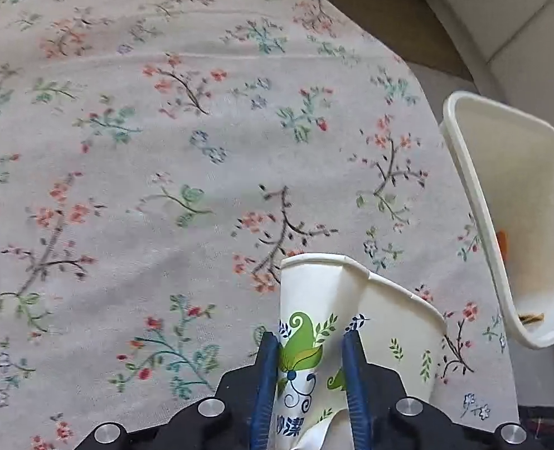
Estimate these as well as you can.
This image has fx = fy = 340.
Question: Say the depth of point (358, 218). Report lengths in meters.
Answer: 0.185 m.

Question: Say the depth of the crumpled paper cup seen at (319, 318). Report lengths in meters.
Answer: 0.110 m.

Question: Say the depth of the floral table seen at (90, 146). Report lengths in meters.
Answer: 0.166 m.

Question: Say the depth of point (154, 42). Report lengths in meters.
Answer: 0.201 m.

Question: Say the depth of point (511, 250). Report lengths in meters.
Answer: 0.382 m.

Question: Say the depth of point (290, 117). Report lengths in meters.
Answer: 0.201 m.

